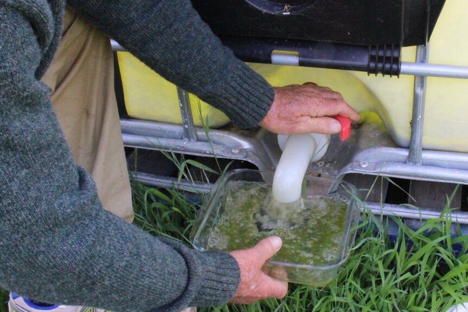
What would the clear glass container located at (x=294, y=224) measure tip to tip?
About 0.3 m.
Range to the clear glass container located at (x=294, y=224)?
About 1.5 m.
